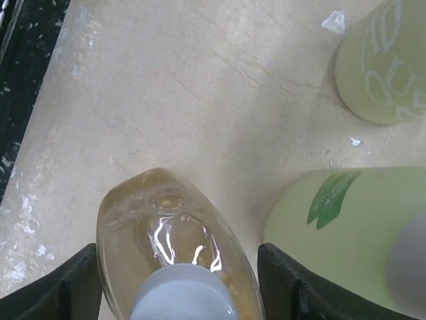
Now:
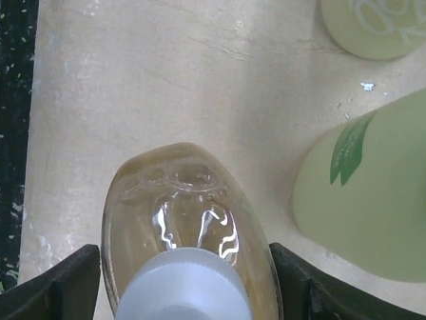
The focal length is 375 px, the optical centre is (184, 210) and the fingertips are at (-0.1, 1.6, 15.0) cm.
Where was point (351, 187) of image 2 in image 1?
[324, 233]
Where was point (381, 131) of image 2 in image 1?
[362, 193]
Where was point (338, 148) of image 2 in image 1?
[321, 194]
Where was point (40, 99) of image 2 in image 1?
[57, 67]
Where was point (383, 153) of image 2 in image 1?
[359, 214]
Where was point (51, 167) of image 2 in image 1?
[52, 134]
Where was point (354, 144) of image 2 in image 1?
[335, 196]
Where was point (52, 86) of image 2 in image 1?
[73, 58]
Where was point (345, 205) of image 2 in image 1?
[316, 245]
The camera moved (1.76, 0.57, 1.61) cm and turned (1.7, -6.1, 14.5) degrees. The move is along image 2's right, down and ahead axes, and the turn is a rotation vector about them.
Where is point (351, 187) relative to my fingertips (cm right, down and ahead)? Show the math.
Same point in image 1: (324, 233)
Lens distortion: small
With the camera's turn undone = (324, 233) rotated by (-1.7, 6.1, -14.5) degrees = (374, 203)
Shift in x = 374 − 351 = 23 px
Pixels from centre = 374 − 184 = 190 px
Depth = (focal length × move right − pixels from centre × move ahead) ÷ shift = (375 × 1.76 − 190 × 1.61) ÷ 23 = (660 − 305.9) ÷ 23 = 354.1 ÷ 23 = 15.4 cm
Right of the camera = (x − centre x) × depth ÷ focal length = (351 − 184) × 15.4 ÷ 375 = 6.9 cm
Down from the camera = (y − centre y) × depth ÷ focal length = (187 − 210) × 15.4 ÷ 375 = -0.9 cm
Offset = (right, down, depth) − fingertips = (6.9, -0.9, 15.4) − (-0.1, 1.6, 15.0) = (7.0, -2.5, 0.4) cm
Between the fingers? no
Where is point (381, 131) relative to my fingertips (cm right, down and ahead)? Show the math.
Same point in image 1: (362, 193)
Lens distortion: small
With the camera's turn undone = (362, 193) rotated by (-1.7, 6.1, -14.5) degrees = (403, 152)
Shift in x = 403 − 381 = 22 px
Pixels from centre = 403 − 184 = 219 px
Depth = (focal length × move right − pixels from centre × move ahead) ÷ shift = (375 × 1.76 − 219 × 1.61) ÷ 22 = (660 − 352.59) ÷ 22 = 307.41 ÷ 22 = 14.0 cm
Right of the camera ≈ 7.5 cm
Down from the camera ≈ -3.0 cm
Offset = (right, down, depth) − fingertips = (7.5, -3.0, 14.0) − (-0.1, 1.6, 15.0) = (7.6, -4.6, -1.0) cm
Between the fingers? no
